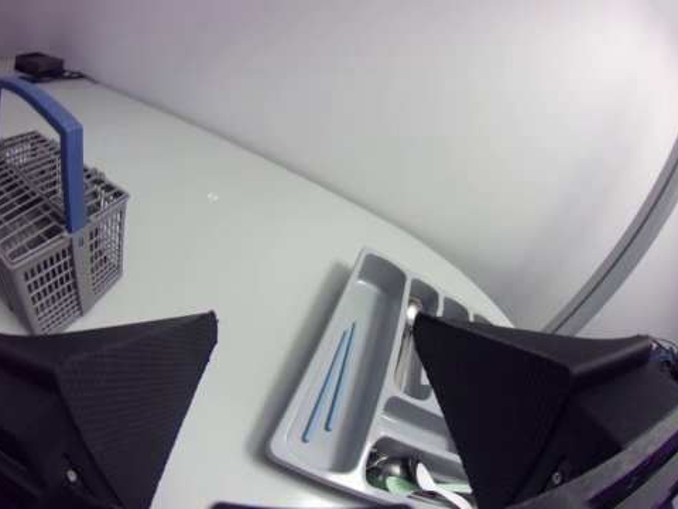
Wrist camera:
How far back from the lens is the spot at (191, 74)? ~68.9 cm
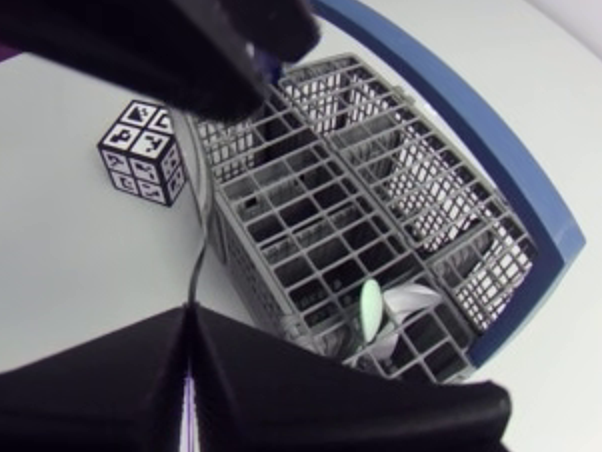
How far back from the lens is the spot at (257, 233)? ~24.6 cm
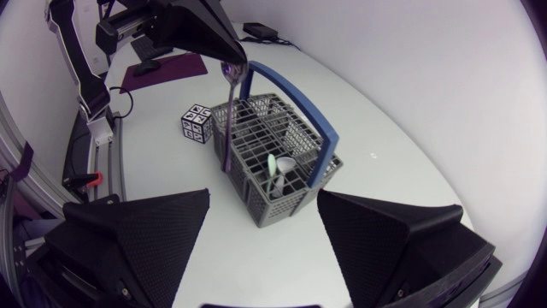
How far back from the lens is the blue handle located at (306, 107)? ~22.6 cm
